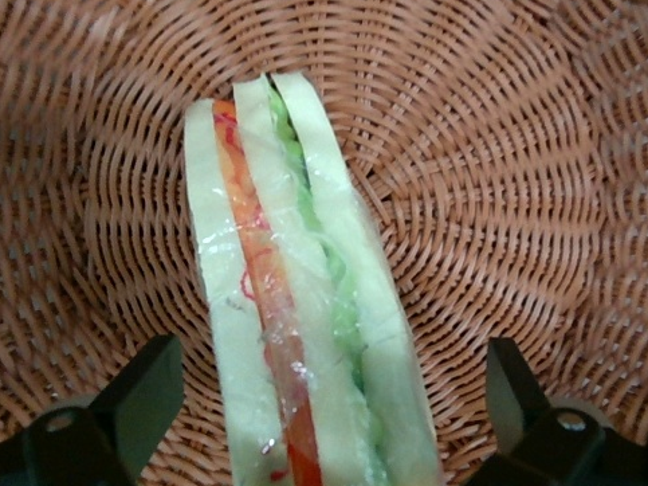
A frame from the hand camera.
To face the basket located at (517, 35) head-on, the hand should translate 2.7 inches to the right and 4.0 inches up.
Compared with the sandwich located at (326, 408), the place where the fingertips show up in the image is higher.
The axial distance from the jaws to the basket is 2.3 inches.
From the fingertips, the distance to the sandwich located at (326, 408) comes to 1.6 inches.
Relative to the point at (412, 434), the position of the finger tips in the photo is higher.
